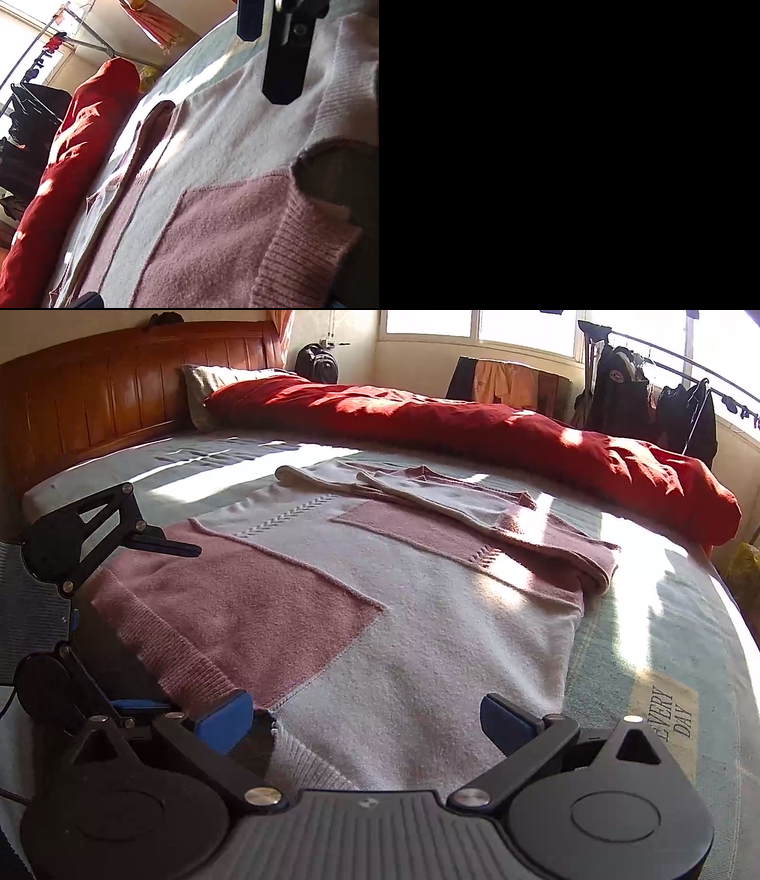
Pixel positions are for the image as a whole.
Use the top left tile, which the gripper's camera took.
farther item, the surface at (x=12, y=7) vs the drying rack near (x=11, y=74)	The surface at (x=12, y=7).
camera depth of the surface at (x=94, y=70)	9.4 feet.
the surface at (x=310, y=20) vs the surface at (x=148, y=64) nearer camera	The surface at (x=310, y=20).
